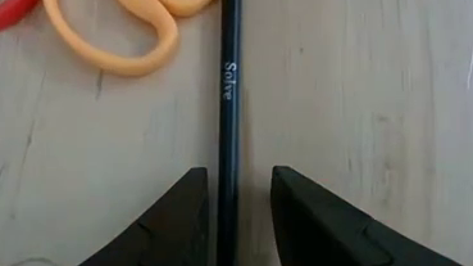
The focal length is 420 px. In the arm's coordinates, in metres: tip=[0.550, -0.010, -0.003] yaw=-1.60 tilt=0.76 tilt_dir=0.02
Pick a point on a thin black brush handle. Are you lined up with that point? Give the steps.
Thin black brush handle: pixel (226, 84)
Where the gripper would land, going straight down: (248, 196)
Offset right in the image: about -0.005 m
Offset up in the image: about 0.031 m
Image right, in the arm's axes = (cos(yaw), sin(yaw)) = (cos(-1.60), sin(-1.60)) = (-0.029, -1.000)
Image up, in the arm's axes = (-sin(yaw), cos(yaw)) = (1.000, -0.029)
Move = offset right * image right + offset up * image up = -0.005 * (-0.029, -1.000) + 0.031 * (1.000, -0.029) = (0.031, 0.004) m
New position = tip + move = (0.550, -0.010) + (0.031, 0.004) = (0.581, -0.006) m
Distance to move = sqrt(0.031^2 + 0.004^2) = 0.031 m
Lined up (within 0.02 m)? 0.031 >= 0.02, so no
